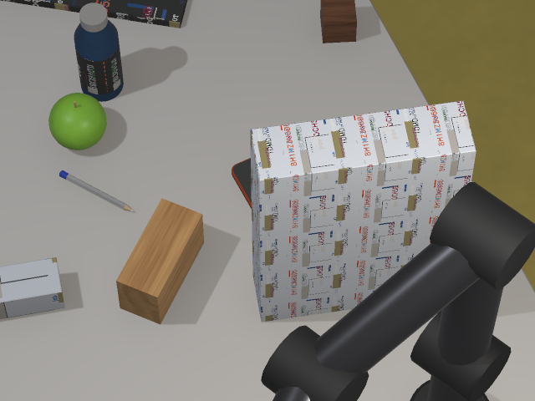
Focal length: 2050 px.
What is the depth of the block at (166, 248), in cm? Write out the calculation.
True size ≈ 12.5 cm
Endpoints: (132, 312), (188, 208)
Apparent size = √((188 − 132)² + (312 − 208)²) = 118 px
Depth = focal length × true size / apparent size = 2050 × 12.5 / 118 = 217.2 cm
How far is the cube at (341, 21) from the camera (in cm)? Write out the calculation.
True size ≈ 4.0 cm
Endpoints: (321, 21), (356, 21)
Apparent size = 356 − 321 = 35 px
Depth = focal length × true size / apparent size = 2050 × 4.0 / 35 = 234.3 cm
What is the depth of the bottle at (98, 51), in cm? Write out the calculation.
True size ≈ 4.8 cm
Endpoints: (76, 55), (119, 49)
Apparent size = √((119 − 76)² + (55 − 49)²) = 43 px
Depth = focal length × true size / apparent size = 2050 × 4.8 / 43 = 228.8 cm
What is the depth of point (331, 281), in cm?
213.5
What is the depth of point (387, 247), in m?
2.090
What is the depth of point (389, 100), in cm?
233.2
